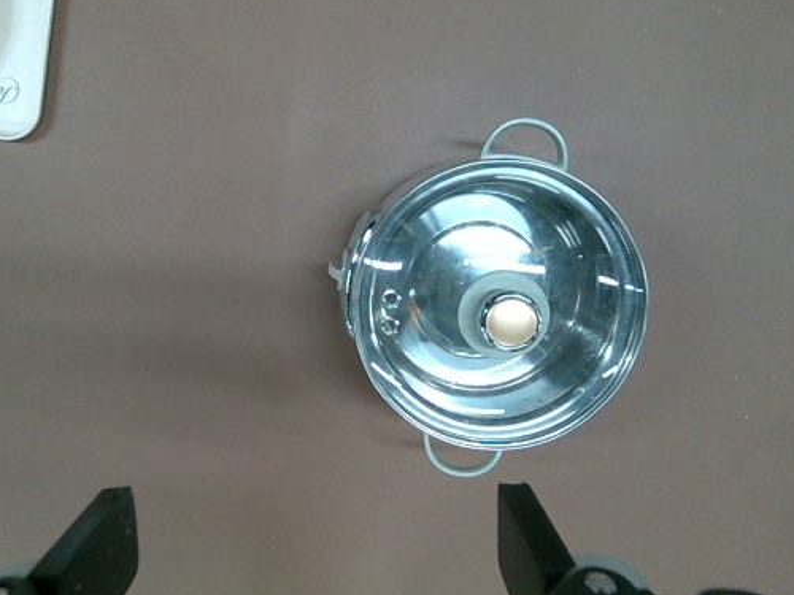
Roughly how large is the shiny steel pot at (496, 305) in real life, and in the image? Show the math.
Real span ≈ 24.4 cm
Edges: (370, 380), (624, 223)
Apparent span = √((624 − 370)² + (380 − 223)²) = 299 px
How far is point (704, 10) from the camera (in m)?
0.593
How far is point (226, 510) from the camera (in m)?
0.669
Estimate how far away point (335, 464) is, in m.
0.659
